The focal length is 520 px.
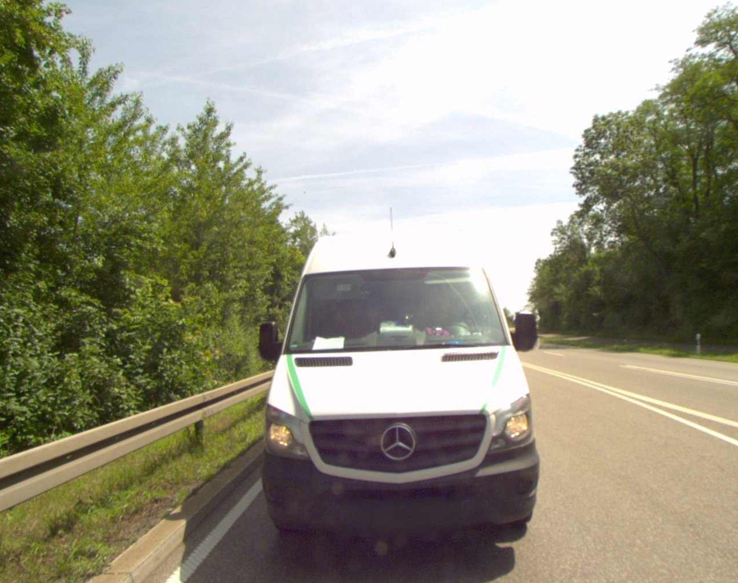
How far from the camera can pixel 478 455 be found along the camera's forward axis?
3153mm

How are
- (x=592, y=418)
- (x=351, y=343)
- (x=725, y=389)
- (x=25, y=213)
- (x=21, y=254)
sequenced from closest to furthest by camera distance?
(x=351, y=343)
(x=21, y=254)
(x=25, y=213)
(x=592, y=418)
(x=725, y=389)

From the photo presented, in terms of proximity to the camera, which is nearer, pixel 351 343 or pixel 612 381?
pixel 351 343

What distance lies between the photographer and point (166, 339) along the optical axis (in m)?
9.76

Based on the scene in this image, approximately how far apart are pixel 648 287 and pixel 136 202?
42.6 meters

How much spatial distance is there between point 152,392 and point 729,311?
34.4 m

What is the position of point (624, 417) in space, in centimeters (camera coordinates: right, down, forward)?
(450, 221, 875)

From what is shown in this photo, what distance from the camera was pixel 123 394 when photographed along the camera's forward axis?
8739 millimetres

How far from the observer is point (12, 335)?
675 centimetres

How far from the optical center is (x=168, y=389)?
9.75 m

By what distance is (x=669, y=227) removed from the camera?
130 ft

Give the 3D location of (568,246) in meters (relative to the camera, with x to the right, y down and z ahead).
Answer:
(26.21, -5.69, 67.20)

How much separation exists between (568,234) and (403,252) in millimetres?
66286

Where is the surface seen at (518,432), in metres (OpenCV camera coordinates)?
(1.03, 0.97, 3.45)

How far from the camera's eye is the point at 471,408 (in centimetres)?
341

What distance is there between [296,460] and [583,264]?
223 ft

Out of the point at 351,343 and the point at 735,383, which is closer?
the point at 351,343

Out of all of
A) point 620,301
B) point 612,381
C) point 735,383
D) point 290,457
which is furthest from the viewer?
point 620,301

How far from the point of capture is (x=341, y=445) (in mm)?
3064

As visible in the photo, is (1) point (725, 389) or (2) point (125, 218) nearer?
(2) point (125, 218)

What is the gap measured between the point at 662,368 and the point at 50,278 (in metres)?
17.8

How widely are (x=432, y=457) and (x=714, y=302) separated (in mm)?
38094

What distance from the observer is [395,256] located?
4918mm
